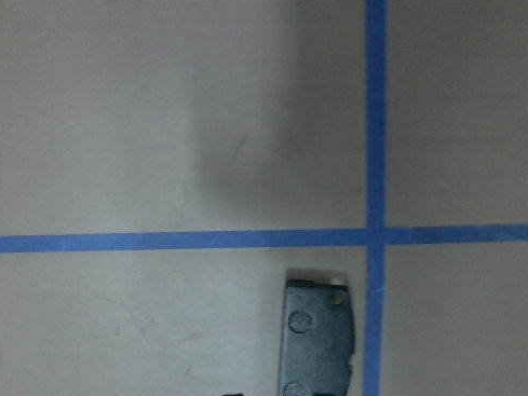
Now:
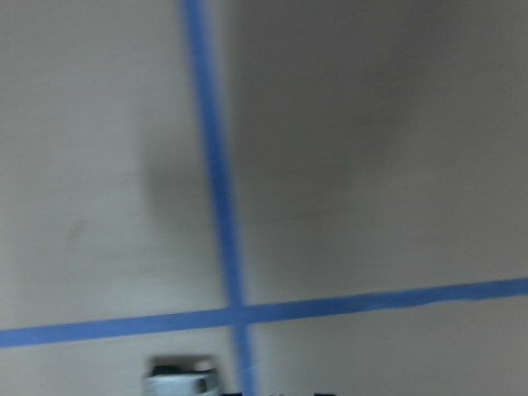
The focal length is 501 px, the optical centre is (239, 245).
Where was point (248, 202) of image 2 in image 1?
[401, 125]
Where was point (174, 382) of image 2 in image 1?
[308, 295]
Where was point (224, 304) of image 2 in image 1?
[363, 224]
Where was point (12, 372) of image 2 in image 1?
[163, 273]
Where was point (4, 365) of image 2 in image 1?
[158, 265]
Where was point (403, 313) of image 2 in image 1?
out of view
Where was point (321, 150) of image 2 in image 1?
[475, 78]
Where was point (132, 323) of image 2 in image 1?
[277, 235]
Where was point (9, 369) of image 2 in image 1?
[161, 270]
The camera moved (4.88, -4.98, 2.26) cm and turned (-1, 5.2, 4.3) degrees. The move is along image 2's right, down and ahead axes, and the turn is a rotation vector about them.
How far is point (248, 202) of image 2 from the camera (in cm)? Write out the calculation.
Match in image 1: (401, 125)
Lens distortion: small
With the camera's turn undone = (401, 125) rotated by (1, -5.2, -4.3) degrees = (343, 109)
Disparity in x = 343 - 248 = 95 px
Pixels from centre = 343 - 239 = 104 px
Depth = (focal length * move right - pixels from centre * move ahead) / disparity = (501 * 4.88 - 104 * 2.26) / 95 = (2444.88 - 235.04) / 95 = 2209.84 / 95 = 23.3 cm
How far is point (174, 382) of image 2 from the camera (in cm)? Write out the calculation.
Match in image 1: (308, 295)
Lens distortion: small
With the camera's turn undone = (308, 295) rotated by (1, -5.2, -4.3) degrees = (265, 282)
Disparity in y = 282 - 382 = -100 px
Pixels from centre = 282 - 245 = 37 px
Depth = (focal length * move down - pixels from centre * move ahead) / disparity = (501 * (-4.98) - 37 * 2.26) / (-100) = (-2494.98 - 83.62) / (-100) = -2578.6 / (-100) = 25.8 cm
